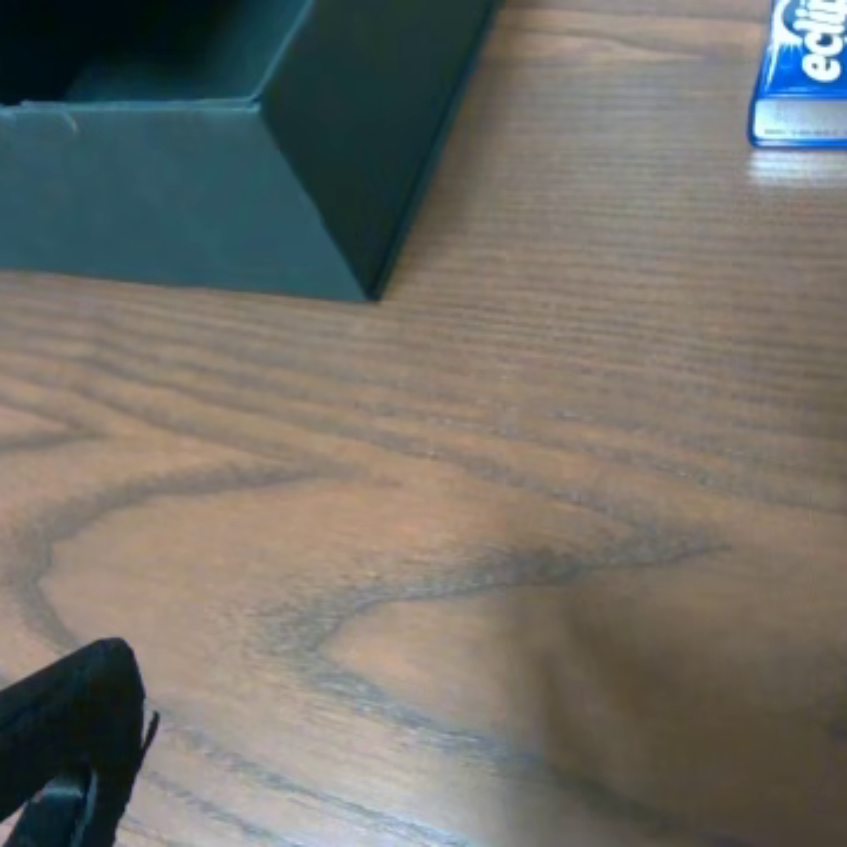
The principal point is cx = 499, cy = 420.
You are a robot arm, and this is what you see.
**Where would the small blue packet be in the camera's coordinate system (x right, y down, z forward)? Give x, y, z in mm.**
(95, -99, 223)

